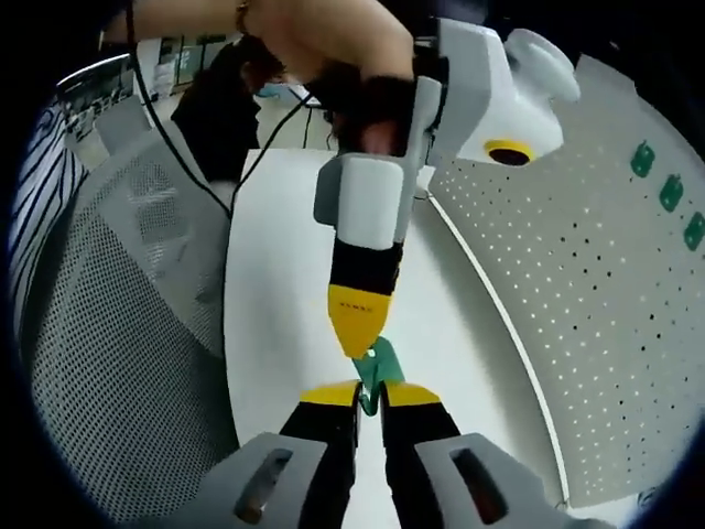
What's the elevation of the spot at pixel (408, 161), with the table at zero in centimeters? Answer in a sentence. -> Its height is 19.5 centimetres.
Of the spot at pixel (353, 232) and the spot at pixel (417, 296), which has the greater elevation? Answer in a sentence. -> It's the spot at pixel (353, 232).
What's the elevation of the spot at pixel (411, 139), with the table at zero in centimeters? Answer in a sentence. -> Its height is 20.1 centimetres.
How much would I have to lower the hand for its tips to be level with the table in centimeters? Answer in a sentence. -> The tips are 9.5 centimetres up.
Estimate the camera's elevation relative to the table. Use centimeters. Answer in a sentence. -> It's 22.1 centimetres up.
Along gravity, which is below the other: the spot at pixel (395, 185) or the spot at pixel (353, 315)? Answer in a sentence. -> It's the spot at pixel (353, 315).
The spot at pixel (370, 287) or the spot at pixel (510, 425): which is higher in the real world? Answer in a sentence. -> The spot at pixel (370, 287) is higher.
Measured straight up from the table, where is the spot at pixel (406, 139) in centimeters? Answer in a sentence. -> It's 20.0 centimetres up.
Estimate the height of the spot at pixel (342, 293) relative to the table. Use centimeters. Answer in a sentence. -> Its height is 14.0 centimetres.
